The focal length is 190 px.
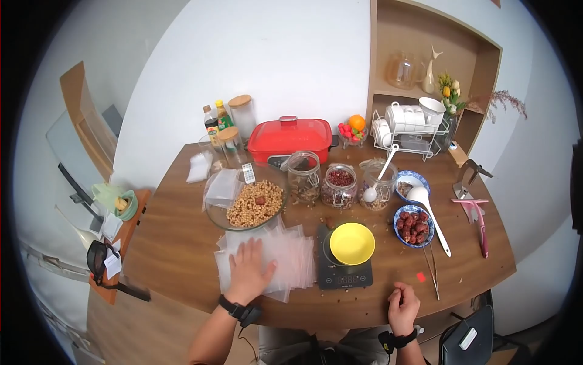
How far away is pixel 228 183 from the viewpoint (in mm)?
618

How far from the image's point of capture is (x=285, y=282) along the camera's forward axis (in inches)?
16.70

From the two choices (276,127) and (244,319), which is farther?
(276,127)

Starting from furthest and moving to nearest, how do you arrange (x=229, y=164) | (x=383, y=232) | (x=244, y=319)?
(x=229, y=164) > (x=383, y=232) > (x=244, y=319)

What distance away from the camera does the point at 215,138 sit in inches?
30.50

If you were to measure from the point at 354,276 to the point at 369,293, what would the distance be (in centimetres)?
6.6

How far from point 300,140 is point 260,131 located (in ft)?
0.600

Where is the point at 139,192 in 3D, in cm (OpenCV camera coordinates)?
(-132.7, 4.9, 111.8)

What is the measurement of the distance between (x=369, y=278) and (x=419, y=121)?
0.572m

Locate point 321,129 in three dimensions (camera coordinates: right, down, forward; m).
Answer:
(0.084, -0.222, 0.711)

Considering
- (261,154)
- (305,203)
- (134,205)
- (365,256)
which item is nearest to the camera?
(365,256)

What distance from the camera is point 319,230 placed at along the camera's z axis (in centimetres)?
54.6

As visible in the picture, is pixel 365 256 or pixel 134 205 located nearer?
pixel 365 256

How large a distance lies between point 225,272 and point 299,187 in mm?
353

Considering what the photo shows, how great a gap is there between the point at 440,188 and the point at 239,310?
0.802 metres

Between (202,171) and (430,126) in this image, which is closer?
(430,126)

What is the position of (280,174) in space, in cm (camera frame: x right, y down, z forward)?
(-7.0, -4.3, 66.5)

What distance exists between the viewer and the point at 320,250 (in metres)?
0.496

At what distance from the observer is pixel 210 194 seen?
0.586 m

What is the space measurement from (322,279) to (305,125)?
0.548m

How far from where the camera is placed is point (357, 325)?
385mm

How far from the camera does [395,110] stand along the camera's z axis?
58.7 centimetres

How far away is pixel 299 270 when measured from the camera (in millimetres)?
433
